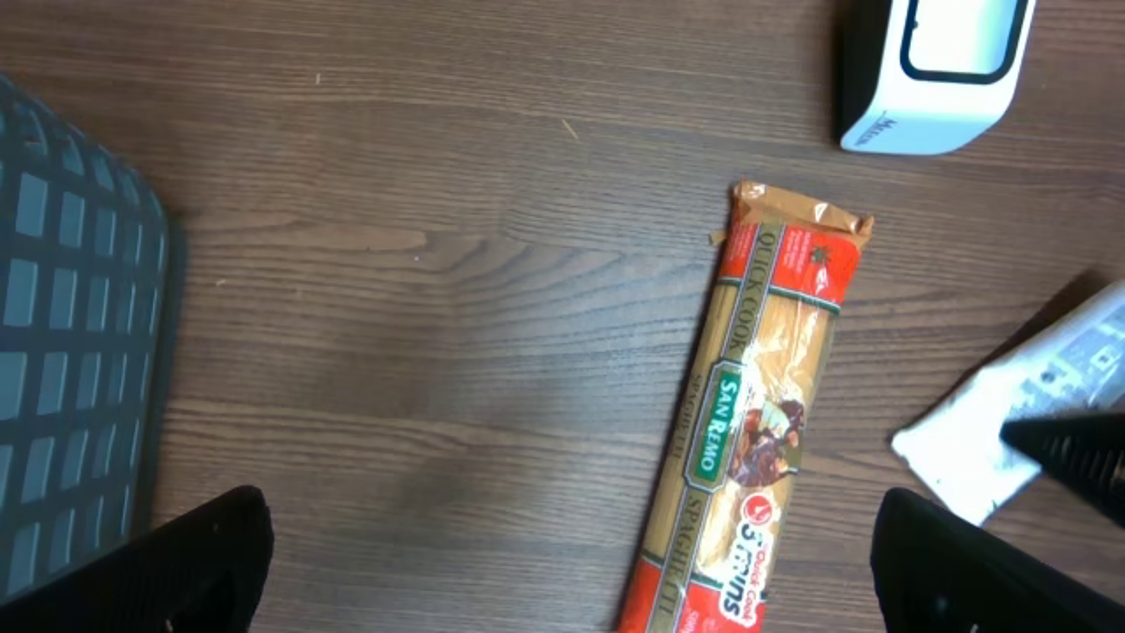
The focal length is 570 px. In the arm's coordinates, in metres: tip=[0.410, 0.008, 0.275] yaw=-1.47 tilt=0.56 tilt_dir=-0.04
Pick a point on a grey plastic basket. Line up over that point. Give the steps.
Grey plastic basket: pixel (83, 220)
Spot straight below the gripper: (525, 412)
Gap right in the picture ≈ -0.212 m
Gap up in the picture ≈ 0.094 m
Picture right, in the arm's axes = (cos(yaw), sin(yaw)) = (cos(-1.47), sin(-1.47)) = (0.101, -0.995)
Picture up, in the arm's axes = (-sin(yaw), cos(yaw)) = (0.995, 0.101)
Move = gap right × picture right + gap up × picture up = -0.212 × (0.101, -0.995) + 0.094 × (0.995, 0.101) = (0.072, 0.220) m
Target = tip + move = (0.410, 0.008) + (0.072, 0.220) = (0.482, 0.228) m
Length of the move = √(0.072² + 0.220²) = 0.231 m
Lined up before the move (within 0.02 m)? 0.231 ≥ 0.02, so no
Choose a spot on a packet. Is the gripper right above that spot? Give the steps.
Packet: pixel (798, 238)
Spot straight below the gripper: (525, 412)
Gap right in the picture ≈ 0.168 m
Gap up in the picture ≈ 0.113 m
Picture right, in the arm's axes = (cos(yaw), sin(yaw)) = (cos(-1.47), sin(-1.47)) = (0.101, -0.995)
Picture up, in the arm's axes = (-sin(yaw), cos(yaw)) = (0.995, 0.101)
Move = gap right × picture right + gap up × picture up = 0.168 × (0.101, -0.995) + 0.113 × (0.995, 0.101) = (0.129, -0.156) m
Target = tip + move = (0.410, 0.008) + (0.129, -0.156) = (0.539, -0.148) m
Length of the move = √(0.129² + (-0.156)²) = 0.202 m
Lined up (within 0.02 m)? 0.202 ≥ 0.02, so no
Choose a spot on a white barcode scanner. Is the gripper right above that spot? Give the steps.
White barcode scanner: pixel (932, 51)
Spot straight below the gripper: (525, 412)
Gap right in the picture ≈ 0.242 m
Gap up in the picture ≈ 0.225 m
Picture right, in the arm's axes = (cos(yaw), sin(yaw)) = (cos(-1.47), sin(-1.47)) = (0.101, -0.995)
Picture up, in the arm's axes = (-sin(yaw), cos(yaw)) = (0.995, 0.101)
Move = gap right × picture right + gap up × picture up = 0.242 × (0.101, -0.995) + 0.225 × (0.995, 0.101) = (0.248, -0.218) m
Target = tip + move = (0.410, 0.008) + (0.248, -0.218) = (0.658, -0.210) m
Length of the move = √(0.248² + (-0.218)²) = 0.330 m
Lined up (within 0.02 m)? 0.330 ≥ 0.02, so no
